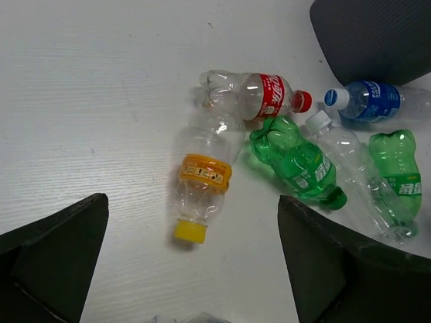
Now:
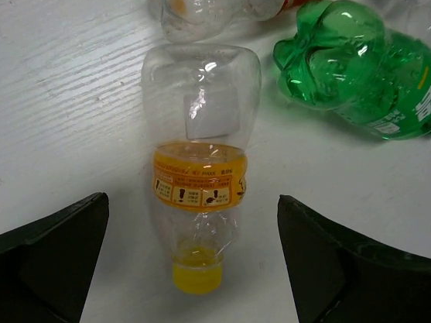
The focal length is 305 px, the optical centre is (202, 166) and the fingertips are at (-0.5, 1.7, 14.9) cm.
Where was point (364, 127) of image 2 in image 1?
[291, 184]
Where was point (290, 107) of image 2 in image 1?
[253, 169]
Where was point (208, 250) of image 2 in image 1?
[202, 213]
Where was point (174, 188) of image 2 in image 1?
[196, 168]
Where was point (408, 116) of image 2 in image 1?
[311, 176]
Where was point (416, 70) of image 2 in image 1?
[314, 152]
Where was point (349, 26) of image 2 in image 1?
[285, 125]
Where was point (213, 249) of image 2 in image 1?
[205, 212]
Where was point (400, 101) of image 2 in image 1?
[307, 166]
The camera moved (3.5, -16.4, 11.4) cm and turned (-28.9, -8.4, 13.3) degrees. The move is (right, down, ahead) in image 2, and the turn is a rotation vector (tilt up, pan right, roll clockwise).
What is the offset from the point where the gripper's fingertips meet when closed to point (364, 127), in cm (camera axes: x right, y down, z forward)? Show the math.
In image 1: (291, 184)
Lens distortion: small
Without the rotation = (291, 184) rotated by (28.9, 8.4, -13.3) degrees = (340, -15)
Shift in y = -15 − 127 = -142 px
Pixels from centre = -15 − 166 = -181 px
Depth = (focal length × move down − pixels from centre × move ahead) / shift = (305 × (-16.4) − (-181) × 11.4) / (-142) = (-5002 − (-2063.4)) / (-142) = -2938.6 / (-142) = 20.7 cm
Right of the camera = (x − centre x) × depth / focal length = (364 − 202) × 20.7 / 305 = 11.0 cm
Down from the camera = (y − centre y) × depth / focal length = (127 − 166) × 20.7 / 305 = -2.6 cm
Offset = (right, down, depth) − fingertips = (11.0, -2.6, 20.7) − (-0.5, 1.7, 14.9) = (11.5, -4.3, 5.8) cm
Would closing now pinch that exact spot? no
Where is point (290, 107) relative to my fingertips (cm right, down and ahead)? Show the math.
In image 1: (253, 169)
Lens distortion: small
Without the rotation = (253, 169) rotated by (28.9, 8.4, -13.3) degrees = (291, -22)
Shift in y = -22 − 107 = -129 px
Pixels from centre = -22 − 166 = -188 px
Depth = (focal length × move down − pixels from centre × move ahead) / shift = (305 × (-16.4) − (-188) × 11.4) / (-129) = (-5002 − (-2143.2)) / (-129) = -2858.8 / (-129) = 22.2 cm
Right of the camera = (x − centre x) × depth / focal length = (290 − 202) × 22.2 / 305 = 6.4 cm
Down from the camera = (y − centre y) × depth / focal length = (107 − 166) × 22.2 / 305 = -4.3 cm
Offset = (right, down, depth) − fingertips = (6.4, -4.3, 22.2) − (-0.5, 1.7, 14.9) = (6.9, -6.0, 7.3) cm
Would closing now pinch that exact spot? no
